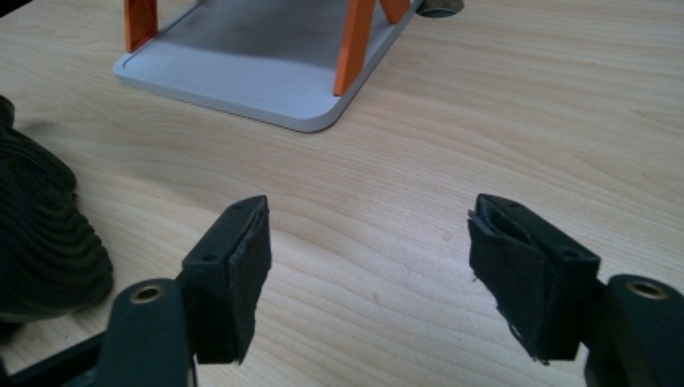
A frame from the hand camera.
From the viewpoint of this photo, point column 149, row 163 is 26.5 cm away.
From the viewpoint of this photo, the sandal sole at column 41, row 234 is 17.9 cm away.
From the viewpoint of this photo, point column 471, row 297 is 17.6 cm away.
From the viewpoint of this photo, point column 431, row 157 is 23.3 cm away.
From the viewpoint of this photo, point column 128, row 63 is 33.8 cm away.
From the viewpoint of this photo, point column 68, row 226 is 20.1 cm away.
